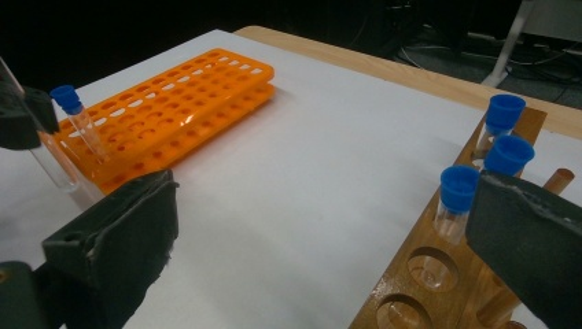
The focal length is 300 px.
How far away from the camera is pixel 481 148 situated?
182 millimetres

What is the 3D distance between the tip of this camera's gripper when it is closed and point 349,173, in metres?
0.197

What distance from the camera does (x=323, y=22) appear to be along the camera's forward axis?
1.460 m

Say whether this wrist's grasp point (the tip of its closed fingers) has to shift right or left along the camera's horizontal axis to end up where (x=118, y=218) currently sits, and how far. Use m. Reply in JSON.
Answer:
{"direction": "left", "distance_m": 0.045}

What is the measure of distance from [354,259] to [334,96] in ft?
0.785

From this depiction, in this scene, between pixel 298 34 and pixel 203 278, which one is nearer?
pixel 203 278

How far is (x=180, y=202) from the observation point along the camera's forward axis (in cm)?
29.5

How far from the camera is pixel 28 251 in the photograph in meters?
0.268

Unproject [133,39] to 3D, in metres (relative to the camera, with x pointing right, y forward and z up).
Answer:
(-0.533, 1.012, 0.433)

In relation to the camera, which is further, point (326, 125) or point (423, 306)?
point (326, 125)

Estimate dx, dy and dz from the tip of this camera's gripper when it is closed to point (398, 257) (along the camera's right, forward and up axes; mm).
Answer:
(44, 32, -37)

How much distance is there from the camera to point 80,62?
0.894 metres

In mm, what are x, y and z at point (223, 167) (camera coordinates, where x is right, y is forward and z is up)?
(-73, 325, -3)

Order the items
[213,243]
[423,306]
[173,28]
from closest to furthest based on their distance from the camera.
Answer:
1. [423,306]
2. [213,243]
3. [173,28]

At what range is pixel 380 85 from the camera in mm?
415

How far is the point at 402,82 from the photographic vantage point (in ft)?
1.488

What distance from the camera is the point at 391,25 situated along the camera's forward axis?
65.50 inches

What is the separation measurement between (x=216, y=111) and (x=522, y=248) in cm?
30.9

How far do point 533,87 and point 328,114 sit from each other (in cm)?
157.5

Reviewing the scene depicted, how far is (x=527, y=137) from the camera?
0.197 m

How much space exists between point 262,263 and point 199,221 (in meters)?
0.077

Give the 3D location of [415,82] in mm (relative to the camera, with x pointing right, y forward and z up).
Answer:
(190, 451, 125)

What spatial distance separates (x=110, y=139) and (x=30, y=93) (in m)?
0.142

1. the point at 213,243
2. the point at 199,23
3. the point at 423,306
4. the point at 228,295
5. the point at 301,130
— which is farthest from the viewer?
the point at 199,23

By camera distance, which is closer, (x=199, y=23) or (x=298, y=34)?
(x=199, y=23)

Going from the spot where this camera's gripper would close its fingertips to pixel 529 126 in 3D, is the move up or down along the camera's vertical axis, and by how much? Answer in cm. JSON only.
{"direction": "up", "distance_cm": 3.5}

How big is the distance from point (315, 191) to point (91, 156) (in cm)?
21.7
